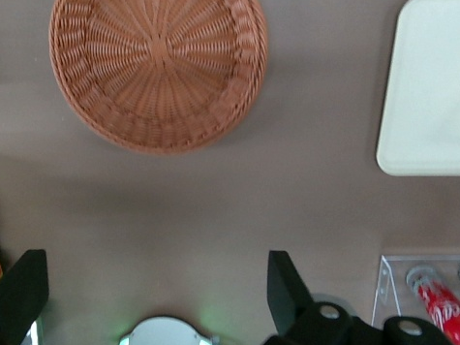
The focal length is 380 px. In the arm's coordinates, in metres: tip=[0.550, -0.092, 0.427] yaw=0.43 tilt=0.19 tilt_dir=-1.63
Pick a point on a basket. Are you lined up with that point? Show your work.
Basket: at (159, 38)
Going straight down, the gripper lands at: (204, 78)
Gap right in the image ≈ -0.064 m
Gap up in the image ≈ 0.058 m
Image right, in the arm's axes = (cos(yaw), sin(yaw)) = (cos(0.43), sin(0.43)) = (0.909, 0.417)
Image up, in the arm's axes = (-sin(yaw), cos(yaw)) = (-0.417, 0.909)
Move = gap right × image right + gap up × image up = -0.064 × (0.909, 0.417) + 0.058 × (-0.417, 0.909) = (-0.082, 0.026) m
New position = tip + move = (0.550, -0.092) + (-0.082, 0.026) = (0.468, -0.066) m
Length of the move = √((-0.082)² + 0.026²) = 0.086 m
Lined up (within 0.02 m)? 0.086 ≥ 0.02, so no
